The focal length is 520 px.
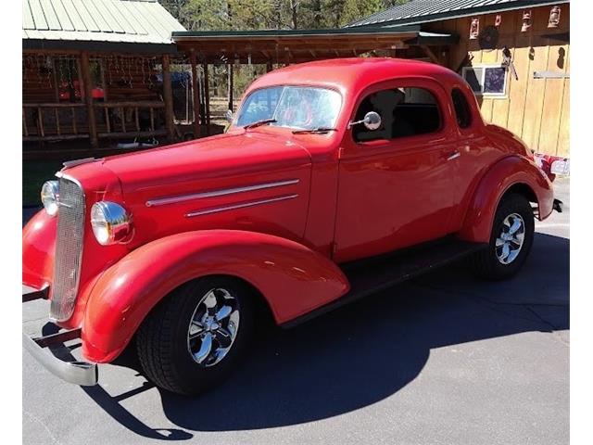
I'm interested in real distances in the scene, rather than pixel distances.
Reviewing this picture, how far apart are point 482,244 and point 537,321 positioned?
802 millimetres

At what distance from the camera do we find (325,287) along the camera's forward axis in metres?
3.53

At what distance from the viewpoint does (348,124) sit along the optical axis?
385cm

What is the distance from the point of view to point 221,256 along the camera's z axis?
3.04 meters

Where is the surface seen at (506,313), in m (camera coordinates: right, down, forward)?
(1.75, 0.76, 4.34)

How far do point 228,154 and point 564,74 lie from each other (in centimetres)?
840

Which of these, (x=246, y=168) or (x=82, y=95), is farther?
(x=82, y=95)

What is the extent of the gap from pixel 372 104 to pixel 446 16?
28.4ft

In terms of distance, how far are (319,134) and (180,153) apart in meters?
1.03

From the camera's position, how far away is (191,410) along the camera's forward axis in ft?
10.2

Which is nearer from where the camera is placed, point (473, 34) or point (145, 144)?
point (473, 34)

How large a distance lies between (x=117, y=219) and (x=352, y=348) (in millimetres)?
1902

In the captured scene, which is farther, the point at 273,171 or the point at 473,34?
the point at 473,34

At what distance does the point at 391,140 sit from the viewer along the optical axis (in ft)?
13.5

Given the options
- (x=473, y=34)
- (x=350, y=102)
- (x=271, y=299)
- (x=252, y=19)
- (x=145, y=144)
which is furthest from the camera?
(x=252, y=19)

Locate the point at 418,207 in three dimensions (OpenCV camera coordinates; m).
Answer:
(1.02, -0.13, 4.36)

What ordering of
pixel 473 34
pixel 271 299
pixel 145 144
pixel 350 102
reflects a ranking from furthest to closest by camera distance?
pixel 145 144
pixel 473 34
pixel 350 102
pixel 271 299

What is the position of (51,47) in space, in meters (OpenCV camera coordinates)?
(-5.14, -3.66, 10.90)

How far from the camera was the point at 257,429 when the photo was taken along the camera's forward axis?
2.93 meters

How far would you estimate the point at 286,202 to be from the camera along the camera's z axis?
12.0ft

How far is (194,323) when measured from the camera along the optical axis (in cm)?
313

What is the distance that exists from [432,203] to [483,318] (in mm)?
1033

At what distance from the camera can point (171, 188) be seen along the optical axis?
3.22m
